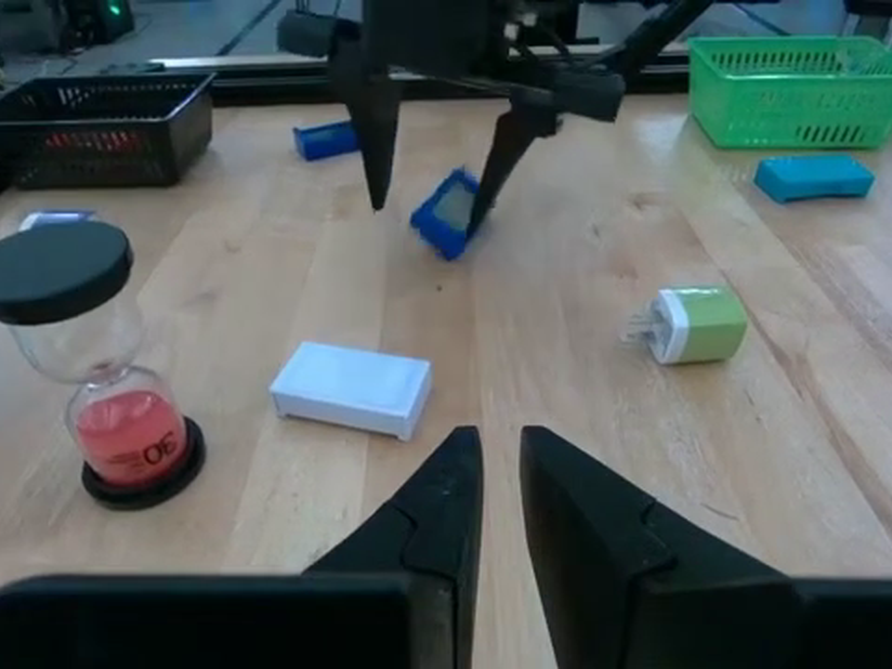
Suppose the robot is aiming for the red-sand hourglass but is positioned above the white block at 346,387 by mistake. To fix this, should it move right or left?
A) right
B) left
B)
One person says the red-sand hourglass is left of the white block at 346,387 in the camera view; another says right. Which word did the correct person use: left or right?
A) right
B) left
B)
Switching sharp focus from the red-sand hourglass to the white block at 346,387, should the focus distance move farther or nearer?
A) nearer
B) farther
B)
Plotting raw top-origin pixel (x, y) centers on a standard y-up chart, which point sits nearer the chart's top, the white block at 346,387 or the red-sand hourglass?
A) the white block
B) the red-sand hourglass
A)
